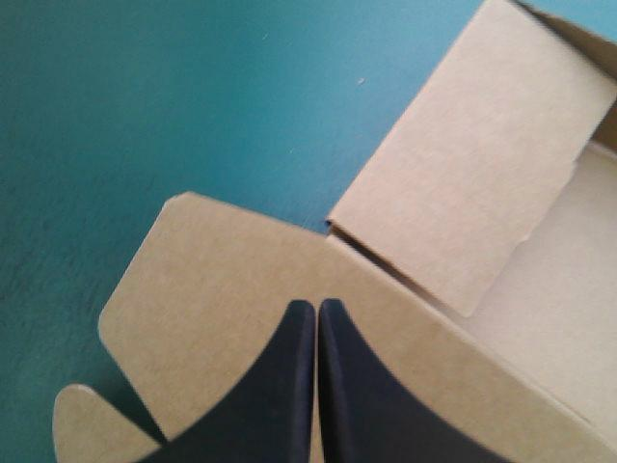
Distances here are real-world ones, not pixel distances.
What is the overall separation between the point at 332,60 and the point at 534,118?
186mm

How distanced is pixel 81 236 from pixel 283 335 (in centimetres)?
35.1

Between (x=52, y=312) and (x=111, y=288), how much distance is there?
0.05 m

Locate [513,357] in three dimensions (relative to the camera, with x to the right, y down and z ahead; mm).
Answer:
(144, 104, 336)

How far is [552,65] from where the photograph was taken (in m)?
0.30

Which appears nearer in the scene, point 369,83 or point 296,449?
point 296,449

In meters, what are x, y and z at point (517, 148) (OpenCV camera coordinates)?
(0.126, -0.037, 0.287)

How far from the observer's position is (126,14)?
456 mm

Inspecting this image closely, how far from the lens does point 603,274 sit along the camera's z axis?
0.34 meters

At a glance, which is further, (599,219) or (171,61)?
(171,61)

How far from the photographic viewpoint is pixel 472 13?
1.349ft

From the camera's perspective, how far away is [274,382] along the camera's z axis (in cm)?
8.2

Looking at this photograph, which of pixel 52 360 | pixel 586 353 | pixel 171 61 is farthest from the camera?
pixel 171 61

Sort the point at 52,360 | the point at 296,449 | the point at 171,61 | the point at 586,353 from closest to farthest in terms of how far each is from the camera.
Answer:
the point at 296,449
the point at 586,353
the point at 52,360
the point at 171,61

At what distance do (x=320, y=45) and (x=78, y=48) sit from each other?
8.97 inches

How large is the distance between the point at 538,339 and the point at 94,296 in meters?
0.34

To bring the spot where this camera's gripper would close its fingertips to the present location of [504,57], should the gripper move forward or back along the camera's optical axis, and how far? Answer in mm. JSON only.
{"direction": "forward", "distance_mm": 175}

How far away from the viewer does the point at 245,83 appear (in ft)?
1.38

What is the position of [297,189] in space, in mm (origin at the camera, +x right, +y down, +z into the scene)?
(-8, -16, 387)

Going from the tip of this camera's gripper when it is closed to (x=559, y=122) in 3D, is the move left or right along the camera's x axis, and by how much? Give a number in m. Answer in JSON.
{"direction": "right", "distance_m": 0.151}

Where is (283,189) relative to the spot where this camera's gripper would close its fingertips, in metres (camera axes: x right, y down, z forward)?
(-0.021, -0.048, 0.266)

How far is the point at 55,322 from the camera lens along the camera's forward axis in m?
0.38

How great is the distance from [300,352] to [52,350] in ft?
1.17

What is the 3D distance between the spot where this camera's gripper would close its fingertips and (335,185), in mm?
267

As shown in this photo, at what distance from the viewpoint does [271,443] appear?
63 millimetres

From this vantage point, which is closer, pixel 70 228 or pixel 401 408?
pixel 401 408

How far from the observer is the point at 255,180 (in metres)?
0.39
